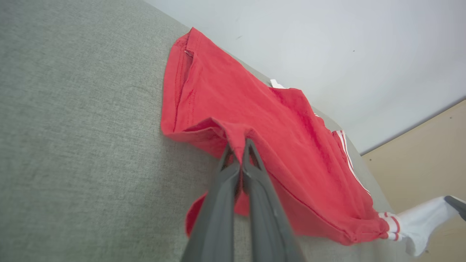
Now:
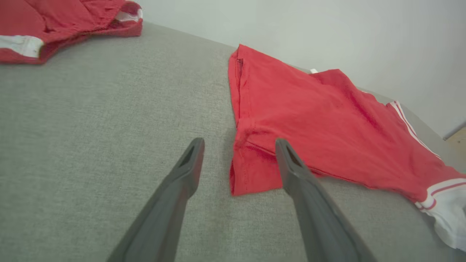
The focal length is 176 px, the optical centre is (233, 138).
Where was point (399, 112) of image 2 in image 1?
[344, 144]
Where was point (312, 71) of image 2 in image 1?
[272, 83]
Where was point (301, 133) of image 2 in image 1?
hidden
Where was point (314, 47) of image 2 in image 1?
[277, 52]
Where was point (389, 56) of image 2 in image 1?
[339, 78]
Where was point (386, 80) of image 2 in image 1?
[331, 99]
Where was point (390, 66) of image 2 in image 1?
[337, 87]
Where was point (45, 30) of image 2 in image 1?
out of view
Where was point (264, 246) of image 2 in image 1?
out of view
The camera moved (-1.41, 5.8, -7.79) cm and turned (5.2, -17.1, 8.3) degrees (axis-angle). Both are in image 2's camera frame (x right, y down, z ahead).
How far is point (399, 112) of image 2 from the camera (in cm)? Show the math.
Match in image 1: (344, 144)
Lens distortion: too large to triangulate
Depth by eye: about 37.5 cm
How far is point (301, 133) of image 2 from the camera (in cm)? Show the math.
Match in image 1: hidden, so can't triangulate
Depth by eye: about 21.8 cm
